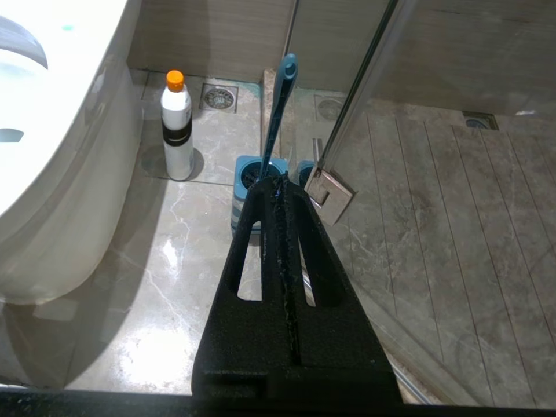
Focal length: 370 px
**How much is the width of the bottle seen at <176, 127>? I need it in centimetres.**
about 6.0 centimeters

